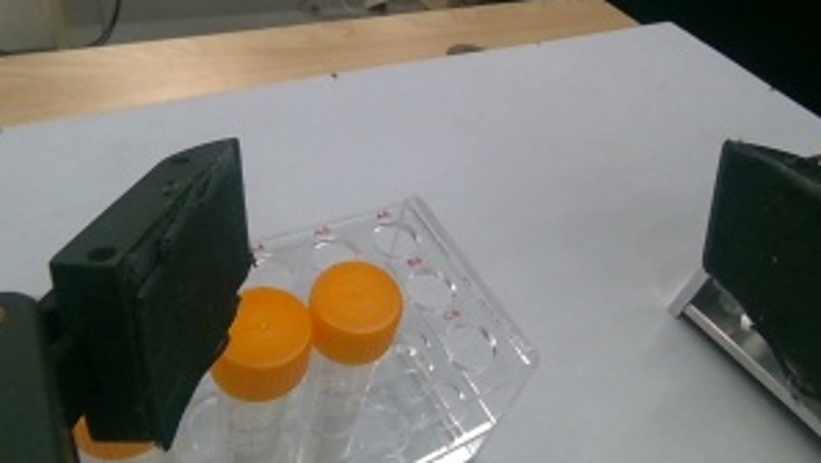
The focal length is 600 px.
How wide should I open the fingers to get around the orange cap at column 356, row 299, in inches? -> 0.8 in.
